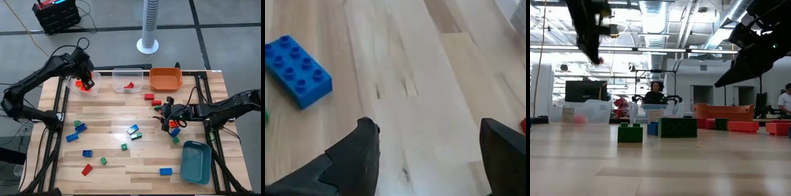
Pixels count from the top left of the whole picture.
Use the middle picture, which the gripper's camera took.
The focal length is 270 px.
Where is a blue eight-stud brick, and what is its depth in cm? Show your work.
Location: (293, 70)
Opposite edges: (270, 42), (320, 97)
Span in the image = sqrt((320 - 270)**2 + (97 - 42)**2) = 74 px
Real span ~ 6.5 cm
Depth = focal length * real span / span in the image = 270 * 6.5 / 74 = 23.7 cm
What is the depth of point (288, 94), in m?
0.230
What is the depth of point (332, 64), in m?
0.257
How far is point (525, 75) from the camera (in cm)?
29.1
